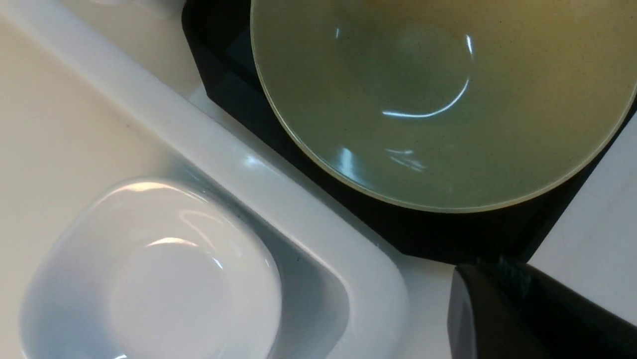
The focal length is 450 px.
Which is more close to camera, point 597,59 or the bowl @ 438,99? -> Point 597,59 is nearer.
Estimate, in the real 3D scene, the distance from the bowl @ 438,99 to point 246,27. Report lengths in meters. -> approx 0.154 m
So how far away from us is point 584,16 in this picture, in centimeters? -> That's 28.0 cm.
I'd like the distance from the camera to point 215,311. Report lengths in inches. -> Depth: 9.6 in.
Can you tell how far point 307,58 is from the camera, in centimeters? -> I'd say 29.9 cm.
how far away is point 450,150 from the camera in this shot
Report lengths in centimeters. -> I'd estimate 30.0 cm.
